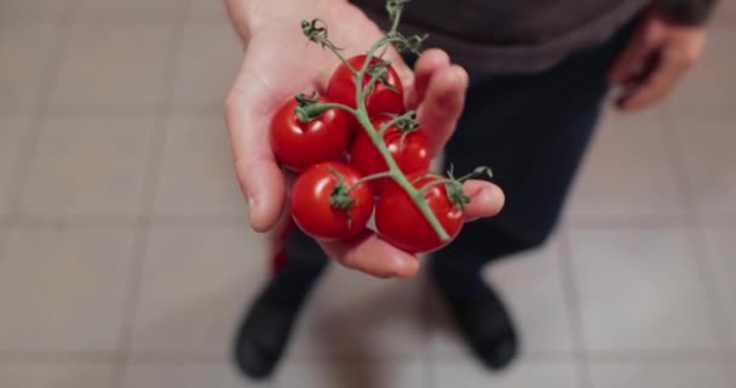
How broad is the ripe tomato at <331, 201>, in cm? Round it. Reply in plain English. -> The estimated width of the ripe tomato at <331, 201> is 4 centimetres.
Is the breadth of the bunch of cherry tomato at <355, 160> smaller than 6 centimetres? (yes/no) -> no
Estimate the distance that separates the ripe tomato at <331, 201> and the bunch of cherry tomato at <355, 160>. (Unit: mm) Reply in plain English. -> Straight-line distance, the ripe tomato at <331, 201> to the bunch of cherry tomato at <355, 160>: 35 millimetres.
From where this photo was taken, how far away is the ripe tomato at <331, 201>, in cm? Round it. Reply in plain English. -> Seen from the camera, the ripe tomato at <331, 201> lies at a depth of 42 centimetres.
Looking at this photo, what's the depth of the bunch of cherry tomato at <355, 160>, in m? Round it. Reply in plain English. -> In this image, the depth of the bunch of cherry tomato at <355, 160> is roughly 0.44 metres.
